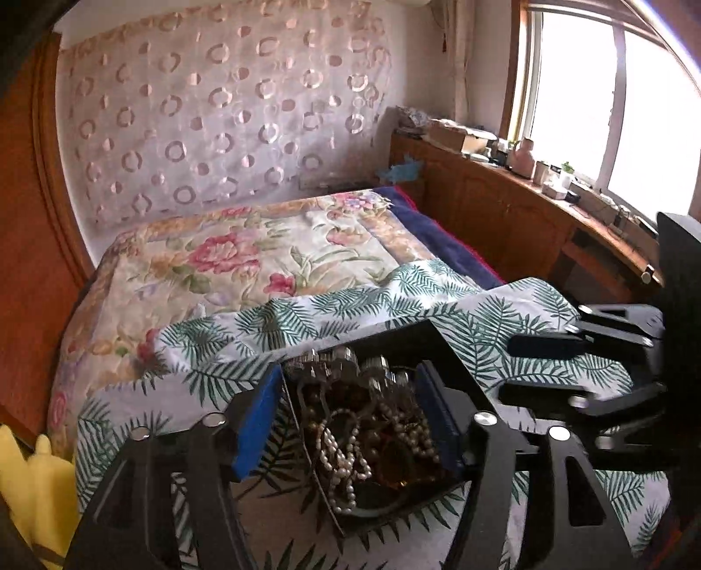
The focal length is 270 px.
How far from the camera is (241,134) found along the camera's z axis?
1.43 m

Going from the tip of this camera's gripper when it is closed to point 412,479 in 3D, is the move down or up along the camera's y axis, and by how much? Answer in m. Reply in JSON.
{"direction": "down", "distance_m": 0.099}

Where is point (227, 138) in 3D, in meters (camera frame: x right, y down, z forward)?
(-0.802, -1.039, 1.402)

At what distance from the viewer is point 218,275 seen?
774 mm

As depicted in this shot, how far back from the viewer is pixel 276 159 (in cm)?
165.3

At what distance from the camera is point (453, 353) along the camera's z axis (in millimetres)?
195

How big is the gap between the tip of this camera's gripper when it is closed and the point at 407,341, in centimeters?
9.9

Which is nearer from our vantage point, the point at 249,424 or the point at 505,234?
the point at 249,424

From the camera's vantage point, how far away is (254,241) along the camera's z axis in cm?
94.1

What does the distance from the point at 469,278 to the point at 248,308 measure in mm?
689

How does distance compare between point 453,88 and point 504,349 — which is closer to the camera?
point 504,349

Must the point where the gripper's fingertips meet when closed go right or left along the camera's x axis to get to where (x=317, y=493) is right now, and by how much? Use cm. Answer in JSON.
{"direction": "left", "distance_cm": 2.4}

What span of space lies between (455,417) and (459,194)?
1.69 meters

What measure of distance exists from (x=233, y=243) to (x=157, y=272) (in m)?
0.31

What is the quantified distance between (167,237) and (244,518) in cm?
111.4

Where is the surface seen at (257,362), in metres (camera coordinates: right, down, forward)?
(-0.088, 0.061, 0.243)

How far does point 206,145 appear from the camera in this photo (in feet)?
4.47

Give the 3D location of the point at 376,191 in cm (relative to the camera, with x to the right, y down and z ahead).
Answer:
(13.8, -55.6, 133.1)

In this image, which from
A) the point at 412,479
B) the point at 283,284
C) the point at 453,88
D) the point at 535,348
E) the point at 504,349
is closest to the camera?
the point at 535,348

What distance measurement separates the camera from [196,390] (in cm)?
21.2

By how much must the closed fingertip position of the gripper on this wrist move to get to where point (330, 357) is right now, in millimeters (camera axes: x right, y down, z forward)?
(-15, 9, 65)

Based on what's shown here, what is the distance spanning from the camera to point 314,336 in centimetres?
60.7

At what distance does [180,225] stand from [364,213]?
32.69 inches

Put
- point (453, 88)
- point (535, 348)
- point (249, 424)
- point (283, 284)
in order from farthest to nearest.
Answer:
1. point (453, 88)
2. point (283, 284)
3. point (535, 348)
4. point (249, 424)

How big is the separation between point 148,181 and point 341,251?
4.938 feet

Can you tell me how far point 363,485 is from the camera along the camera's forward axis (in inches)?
6.16

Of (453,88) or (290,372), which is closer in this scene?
(290,372)
